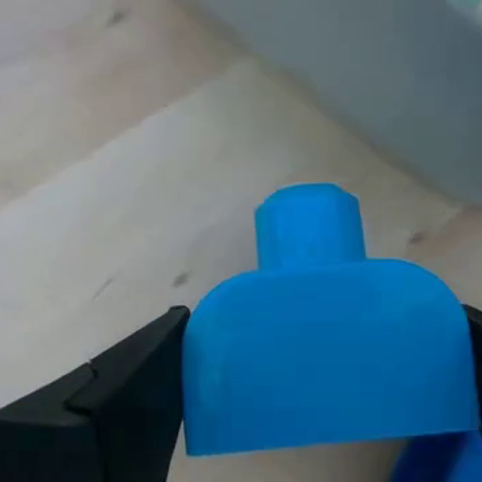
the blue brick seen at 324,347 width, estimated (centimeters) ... 6
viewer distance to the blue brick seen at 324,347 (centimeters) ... 9
